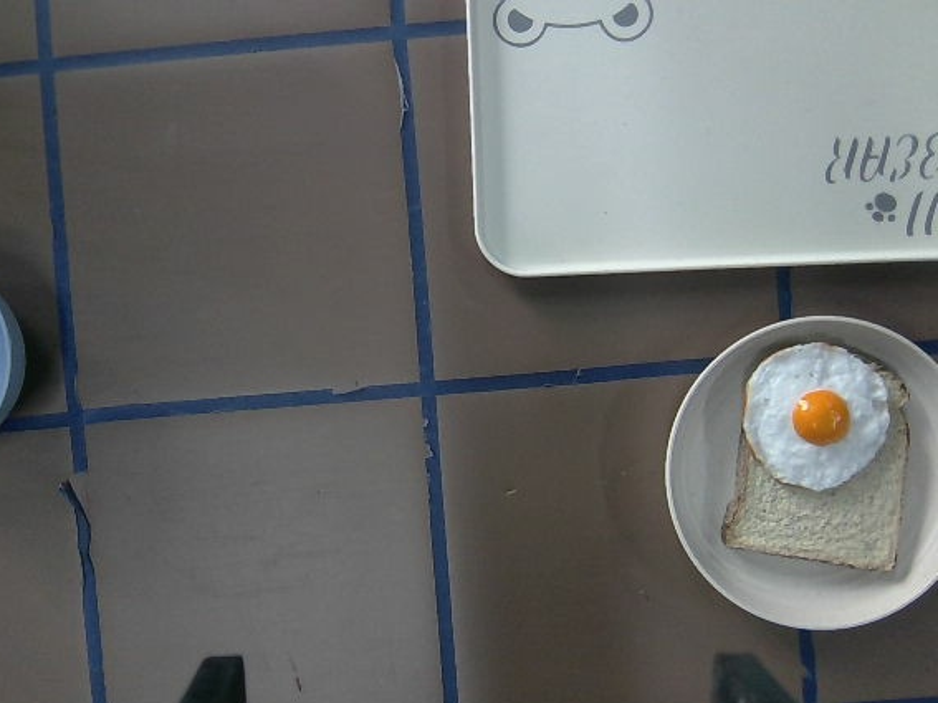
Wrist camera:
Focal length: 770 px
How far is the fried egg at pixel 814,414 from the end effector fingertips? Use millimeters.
396 millimeters

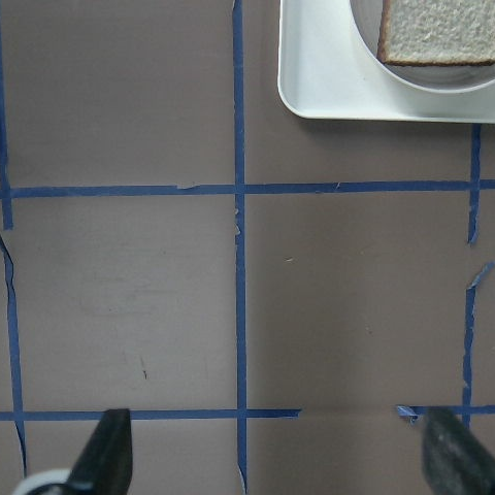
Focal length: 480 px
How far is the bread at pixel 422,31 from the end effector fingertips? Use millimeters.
416 millimeters

